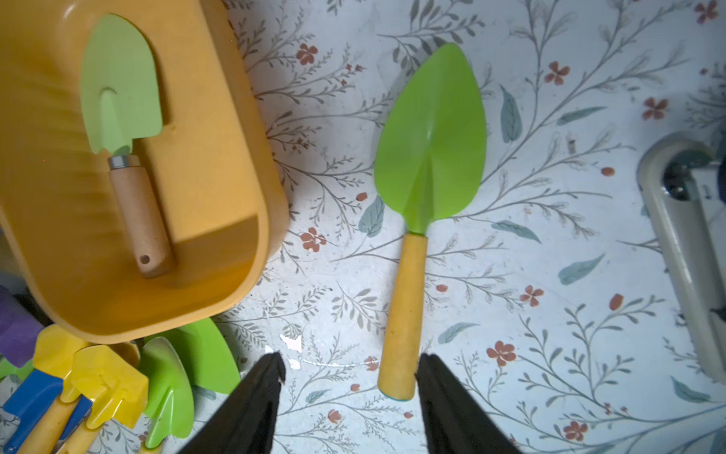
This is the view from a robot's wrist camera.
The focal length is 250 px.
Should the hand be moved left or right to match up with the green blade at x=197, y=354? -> left
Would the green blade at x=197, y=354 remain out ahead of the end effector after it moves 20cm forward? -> no
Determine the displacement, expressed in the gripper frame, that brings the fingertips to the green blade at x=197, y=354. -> left: 13.7cm, down: 10.9cm, forward: 8.8cm
